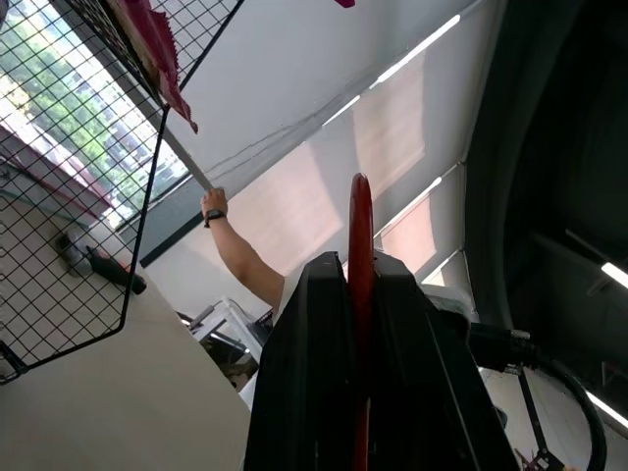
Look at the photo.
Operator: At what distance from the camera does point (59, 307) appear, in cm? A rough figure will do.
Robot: 36 cm
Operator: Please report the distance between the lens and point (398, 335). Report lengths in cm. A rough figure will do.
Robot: 6 cm
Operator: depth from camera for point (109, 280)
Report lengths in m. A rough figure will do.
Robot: 0.52 m
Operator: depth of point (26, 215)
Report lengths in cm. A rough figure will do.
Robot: 46 cm
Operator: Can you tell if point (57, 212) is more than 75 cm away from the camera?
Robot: no
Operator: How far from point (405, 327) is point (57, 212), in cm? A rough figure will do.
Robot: 58 cm
